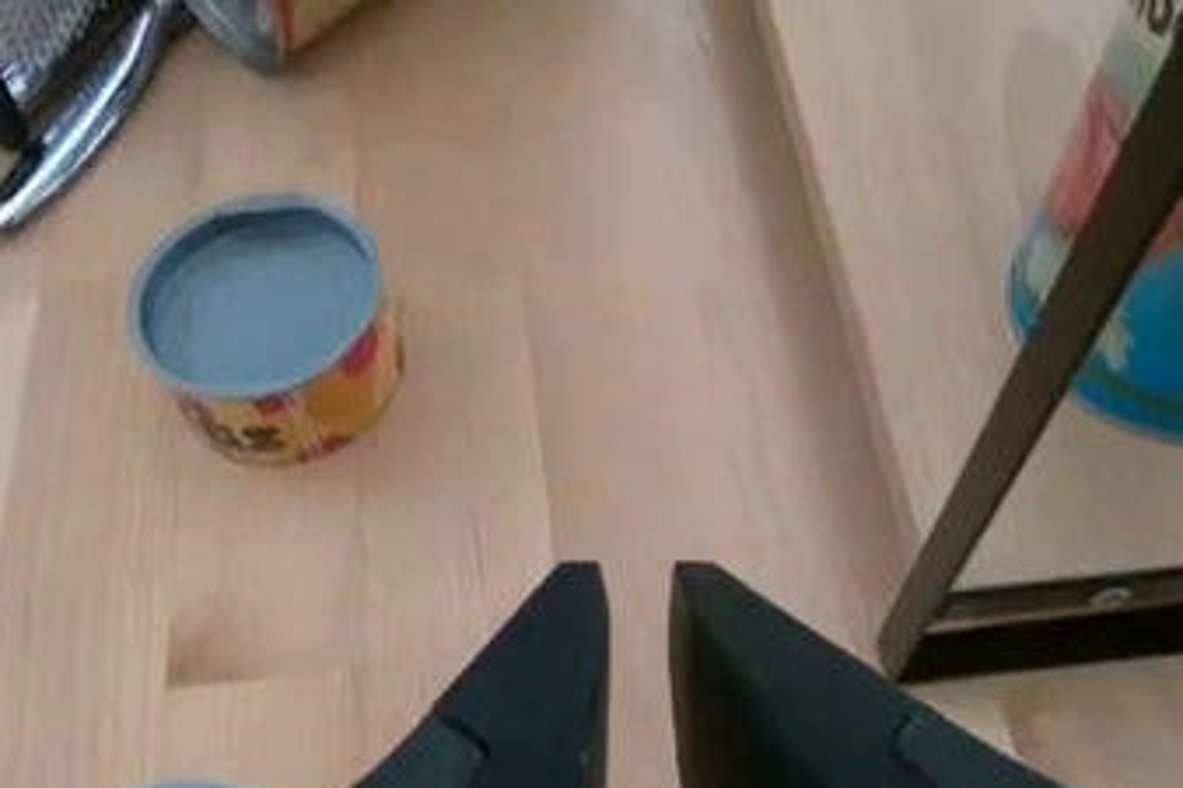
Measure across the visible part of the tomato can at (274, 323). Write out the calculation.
Real size: about 7.1 cm
Opposite edges: (202, 218), (353, 437)
Size in pixels = sqrt((353 - 202)^2 + (437 - 218)^2) = 266 px
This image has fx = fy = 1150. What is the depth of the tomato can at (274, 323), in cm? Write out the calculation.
Distance = focal length * real size / size in pixels = 1150 * 7.1 / 266 = 30.7 cm
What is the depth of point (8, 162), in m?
0.36
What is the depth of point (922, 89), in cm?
28.3
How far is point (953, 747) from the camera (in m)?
0.07
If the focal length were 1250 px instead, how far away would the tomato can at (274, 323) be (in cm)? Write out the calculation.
Distance = focal length * real size / size in pixels = 1250 * 7.1 / 266 = 33.4 cm
